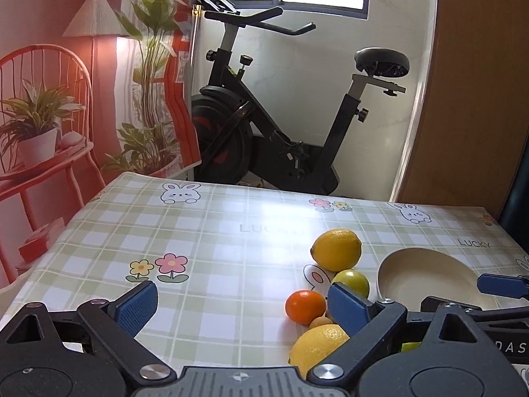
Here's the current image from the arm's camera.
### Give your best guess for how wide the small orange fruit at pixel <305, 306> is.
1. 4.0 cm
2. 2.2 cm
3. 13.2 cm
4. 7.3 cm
1

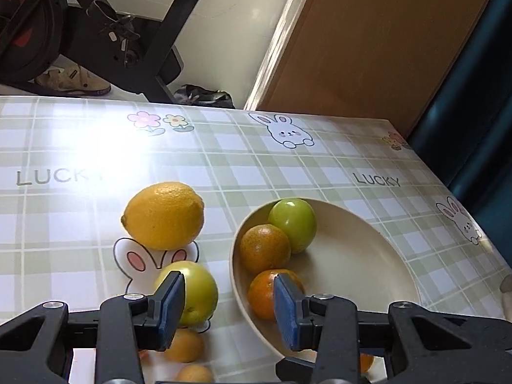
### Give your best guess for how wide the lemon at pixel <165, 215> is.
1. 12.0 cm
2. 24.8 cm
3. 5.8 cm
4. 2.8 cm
3

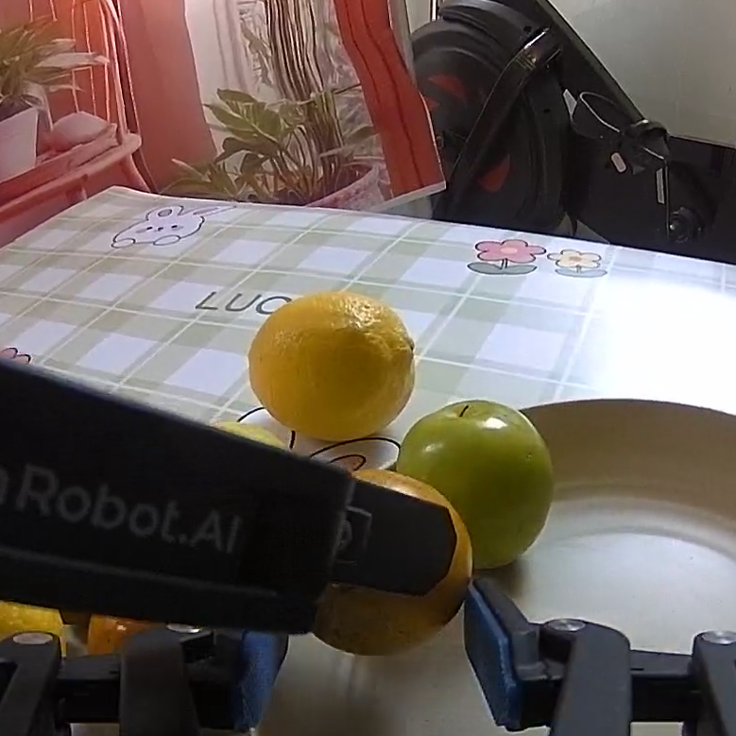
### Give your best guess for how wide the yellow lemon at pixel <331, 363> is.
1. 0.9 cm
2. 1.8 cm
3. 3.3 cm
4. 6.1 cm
4

